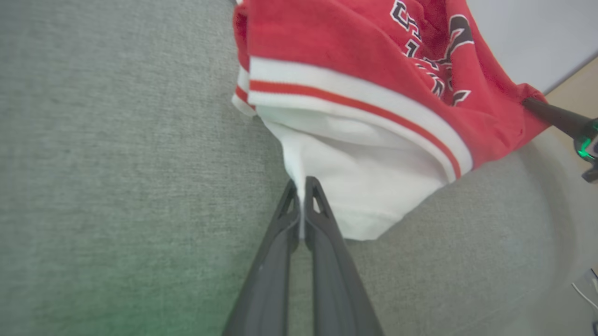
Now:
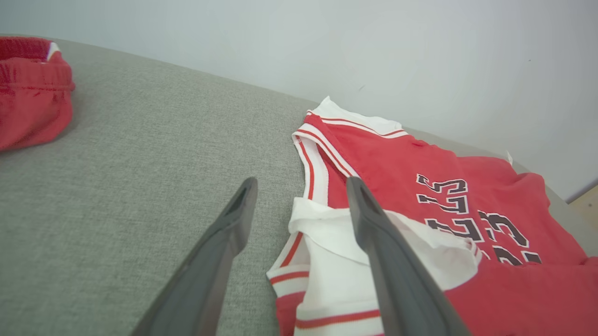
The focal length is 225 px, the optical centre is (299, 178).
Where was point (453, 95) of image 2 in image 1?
out of view
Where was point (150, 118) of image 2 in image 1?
out of view
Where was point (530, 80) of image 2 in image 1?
out of view
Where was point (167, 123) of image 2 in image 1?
out of view
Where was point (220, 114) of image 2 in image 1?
out of view
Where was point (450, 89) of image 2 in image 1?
out of view
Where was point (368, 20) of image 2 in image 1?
out of view
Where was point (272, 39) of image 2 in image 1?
out of view
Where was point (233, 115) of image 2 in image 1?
out of view
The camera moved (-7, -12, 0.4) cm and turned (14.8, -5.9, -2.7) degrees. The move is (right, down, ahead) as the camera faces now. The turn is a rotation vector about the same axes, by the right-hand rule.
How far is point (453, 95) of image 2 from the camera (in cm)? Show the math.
In image 1: out of view, so can't triangulate
Depth ≈ 56.8 cm
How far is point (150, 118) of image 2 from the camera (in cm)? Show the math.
In image 1: out of view, so can't triangulate
Depth ≈ 20.0 cm
